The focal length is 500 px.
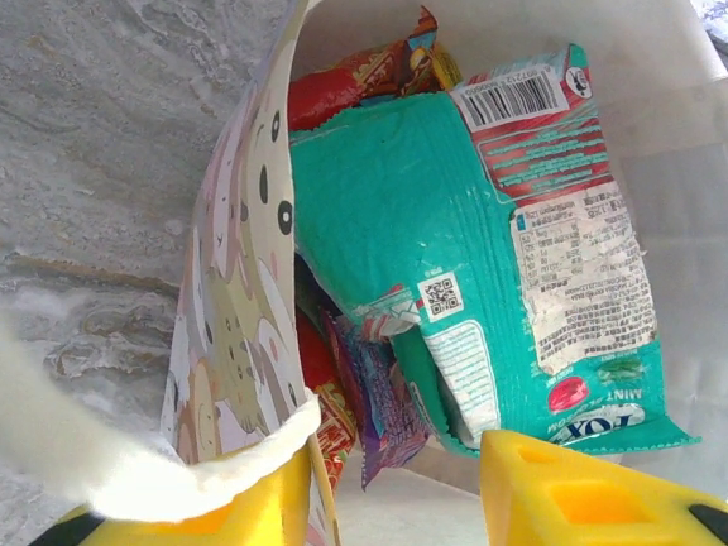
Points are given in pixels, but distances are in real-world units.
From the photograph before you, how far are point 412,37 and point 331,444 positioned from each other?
0.499 ft

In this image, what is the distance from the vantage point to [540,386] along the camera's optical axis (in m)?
0.161

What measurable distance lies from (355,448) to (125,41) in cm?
28.8

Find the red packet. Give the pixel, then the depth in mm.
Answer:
(354, 75), 180 mm

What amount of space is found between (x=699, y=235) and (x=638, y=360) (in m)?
0.057

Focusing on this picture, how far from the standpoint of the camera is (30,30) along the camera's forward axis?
0.964 feet

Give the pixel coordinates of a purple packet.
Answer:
(379,397)

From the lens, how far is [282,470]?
0.075 meters

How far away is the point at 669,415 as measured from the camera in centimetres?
18.6

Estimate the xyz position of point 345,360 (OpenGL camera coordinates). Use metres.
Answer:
(-0.007, -0.034, -0.194)

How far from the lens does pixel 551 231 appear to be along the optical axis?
0.153m

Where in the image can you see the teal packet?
[405, 207]

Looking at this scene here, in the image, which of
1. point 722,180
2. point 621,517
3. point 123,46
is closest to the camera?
point 621,517

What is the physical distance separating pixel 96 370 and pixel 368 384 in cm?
19.8

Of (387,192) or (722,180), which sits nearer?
(387,192)

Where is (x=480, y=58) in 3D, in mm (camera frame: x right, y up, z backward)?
(45, 83, -188)

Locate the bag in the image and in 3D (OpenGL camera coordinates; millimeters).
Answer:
[721,220], at (131, 19, -175)

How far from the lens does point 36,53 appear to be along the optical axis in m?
0.294

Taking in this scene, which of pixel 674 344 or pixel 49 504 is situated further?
pixel 49 504

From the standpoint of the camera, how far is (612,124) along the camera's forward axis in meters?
0.193

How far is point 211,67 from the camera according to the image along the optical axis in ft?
1.118
